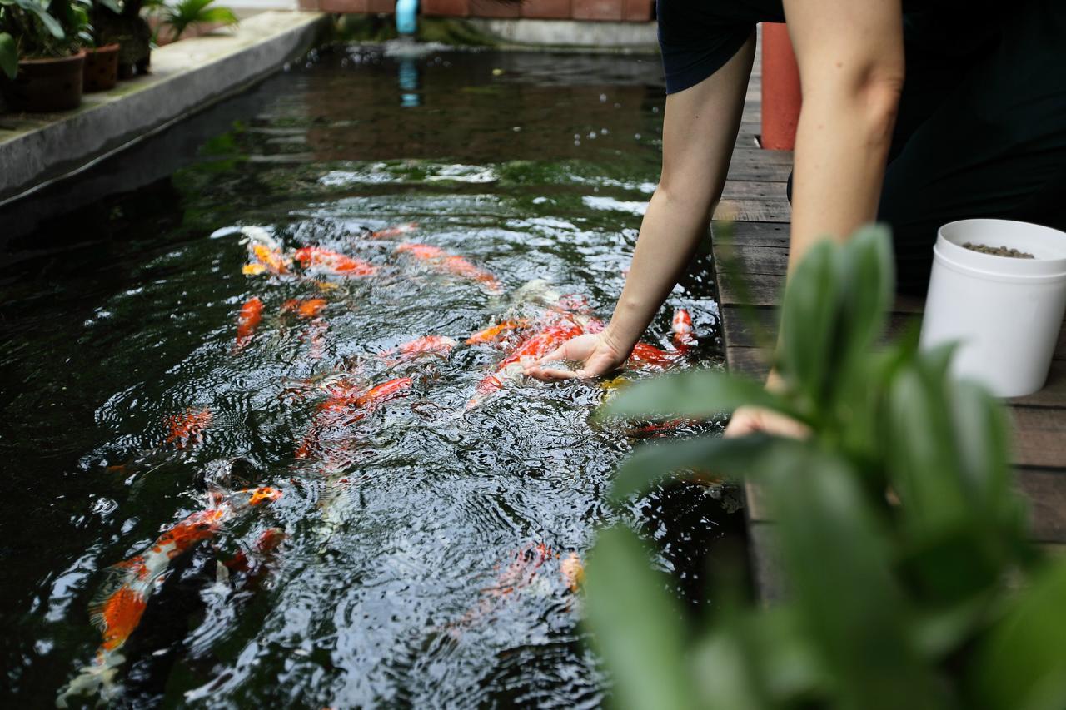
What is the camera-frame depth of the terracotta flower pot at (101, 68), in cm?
541.8
